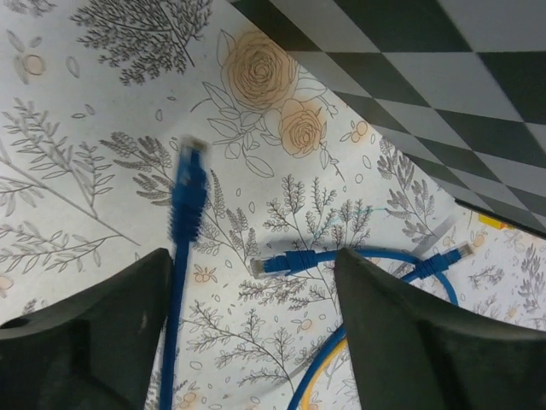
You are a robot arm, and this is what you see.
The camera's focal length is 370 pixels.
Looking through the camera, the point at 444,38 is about 0.102 metres away.
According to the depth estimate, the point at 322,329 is 0.277 metres from the camera.
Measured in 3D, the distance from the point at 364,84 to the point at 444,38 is 0.066 metres.
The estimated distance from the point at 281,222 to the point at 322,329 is 0.102 metres.
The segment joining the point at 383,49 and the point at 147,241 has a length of 0.141 metres.
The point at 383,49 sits 0.126 metres from the camera.
